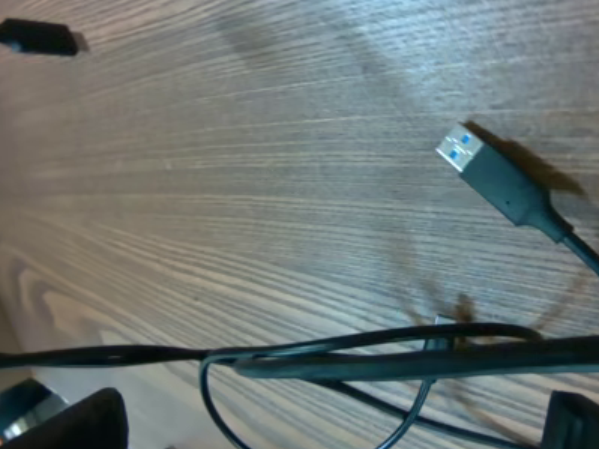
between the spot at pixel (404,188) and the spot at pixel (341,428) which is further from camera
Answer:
The spot at pixel (341,428)
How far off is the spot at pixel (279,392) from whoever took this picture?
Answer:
Approximately 296 millimeters
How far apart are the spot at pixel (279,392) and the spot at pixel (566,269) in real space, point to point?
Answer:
Approximately 197 millimeters
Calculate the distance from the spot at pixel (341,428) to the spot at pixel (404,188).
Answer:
Approximately 153 millimeters
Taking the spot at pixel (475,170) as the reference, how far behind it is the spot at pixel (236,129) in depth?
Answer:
Approximately 86 millimeters
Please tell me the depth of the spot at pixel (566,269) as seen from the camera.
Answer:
Approximately 149 millimeters
